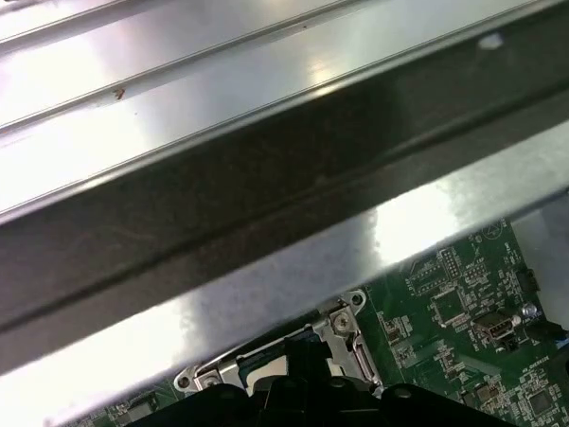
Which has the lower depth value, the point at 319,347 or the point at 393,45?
The point at 319,347.

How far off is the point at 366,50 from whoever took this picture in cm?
Around 22.2 centimetres.

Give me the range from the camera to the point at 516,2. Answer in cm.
Around 23.2 centimetres.

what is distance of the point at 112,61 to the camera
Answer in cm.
Around 20.3 centimetres.

